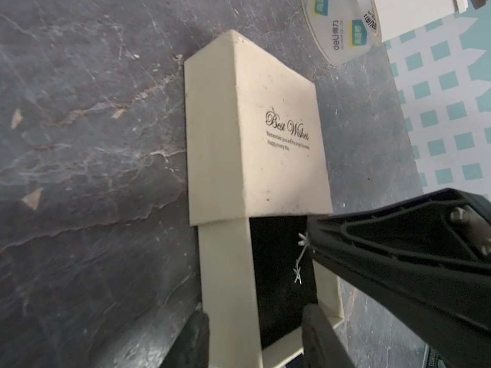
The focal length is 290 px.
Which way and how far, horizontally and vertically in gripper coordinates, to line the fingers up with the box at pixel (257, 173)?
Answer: 0.2 centimetres right and 2.9 centimetres up
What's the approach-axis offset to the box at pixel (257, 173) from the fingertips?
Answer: 4.6 centimetres
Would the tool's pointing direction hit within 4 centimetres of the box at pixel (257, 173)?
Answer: Yep
